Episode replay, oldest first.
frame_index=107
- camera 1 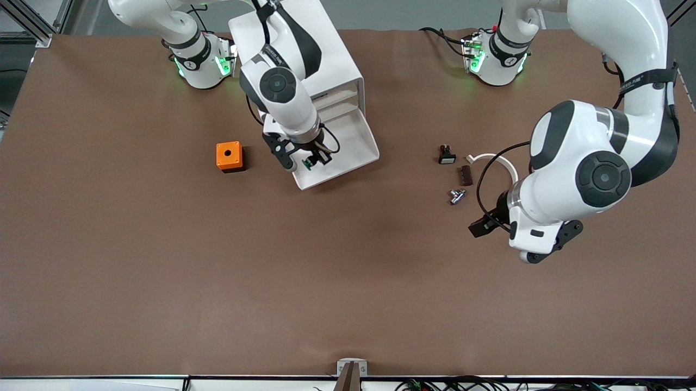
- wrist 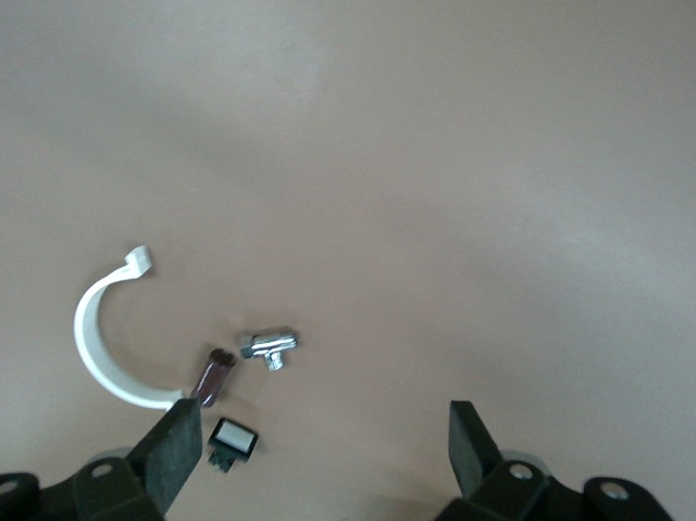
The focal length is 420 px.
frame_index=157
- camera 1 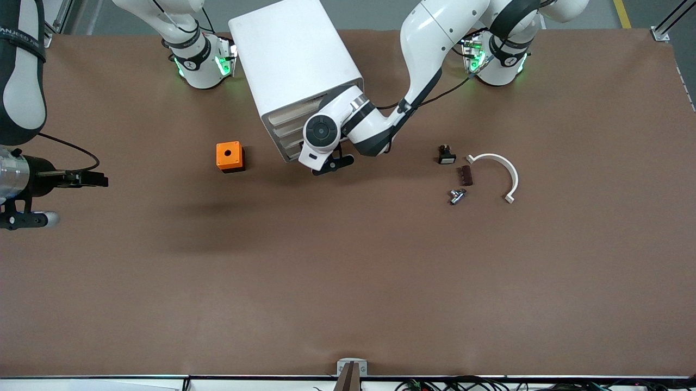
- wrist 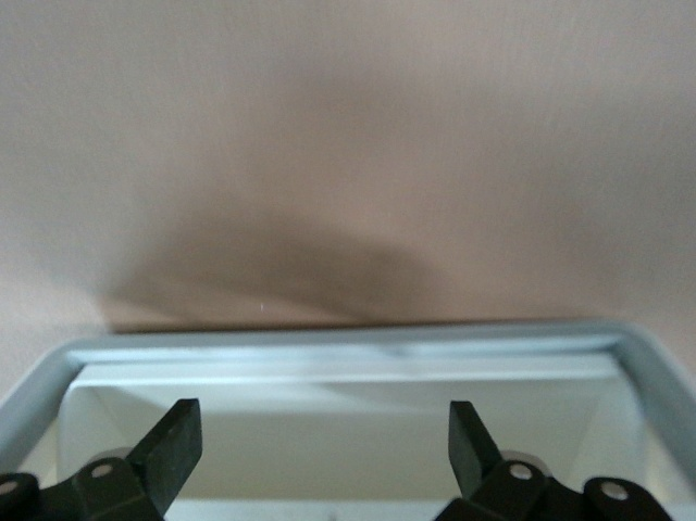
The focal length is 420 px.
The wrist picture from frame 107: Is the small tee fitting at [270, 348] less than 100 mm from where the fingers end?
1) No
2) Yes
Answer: 1) No
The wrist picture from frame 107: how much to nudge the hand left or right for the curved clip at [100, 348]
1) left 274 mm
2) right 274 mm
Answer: 1) left 274 mm
